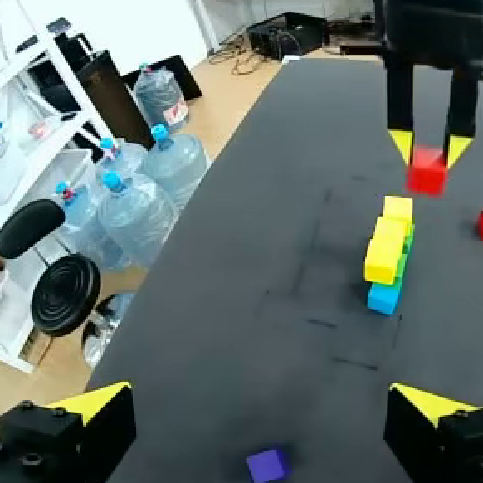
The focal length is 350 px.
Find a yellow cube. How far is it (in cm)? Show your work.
Location: (384, 253)
Edge pixels: (376, 283), (387, 239)
Size in pixels = sqrt((387 - 376)^2 + (283 - 239)^2) = 45 px
Actual size: about 4.3 cm
Distance = focal length * actual size / size in pixels = 350 * 4.3 / 45 = 33.4 cm
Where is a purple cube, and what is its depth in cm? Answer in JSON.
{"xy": [266, 465], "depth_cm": 29.1}
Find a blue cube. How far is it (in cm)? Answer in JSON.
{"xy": [384, 296], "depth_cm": 35.5}
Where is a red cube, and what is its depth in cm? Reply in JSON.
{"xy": [429, 171], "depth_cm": 26.4}
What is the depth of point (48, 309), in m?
1.03
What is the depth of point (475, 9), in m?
0.13
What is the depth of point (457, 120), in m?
0.22
